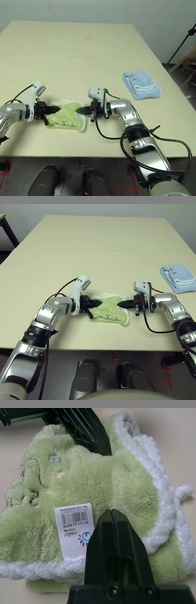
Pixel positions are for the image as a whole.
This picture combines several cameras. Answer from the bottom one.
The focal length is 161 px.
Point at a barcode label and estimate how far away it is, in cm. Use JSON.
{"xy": [74, 520], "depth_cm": 11.8}
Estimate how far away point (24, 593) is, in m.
0.13
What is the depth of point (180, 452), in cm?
14.8
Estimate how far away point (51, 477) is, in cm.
12.9
